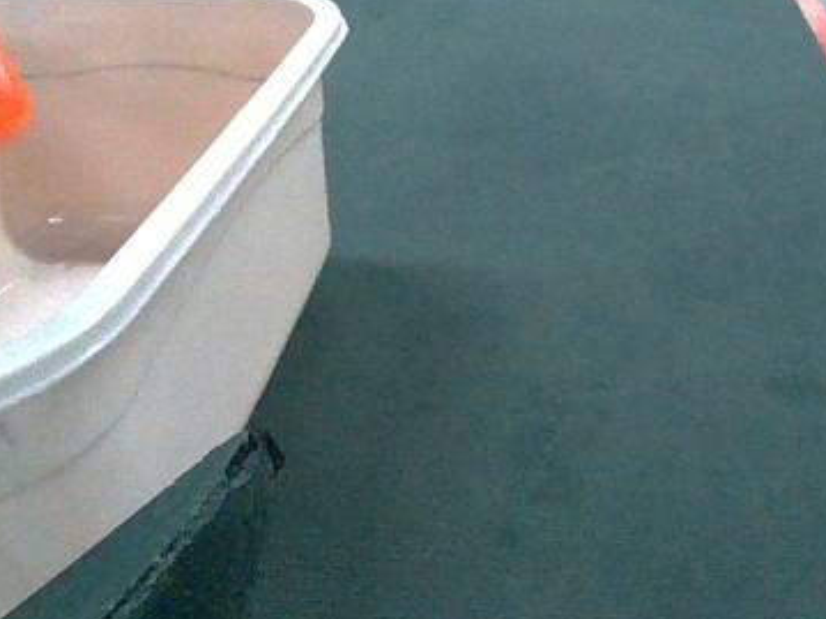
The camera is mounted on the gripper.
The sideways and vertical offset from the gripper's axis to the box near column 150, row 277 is 12.6cm left and 6.8cm down.
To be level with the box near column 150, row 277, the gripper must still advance 14.6cm.
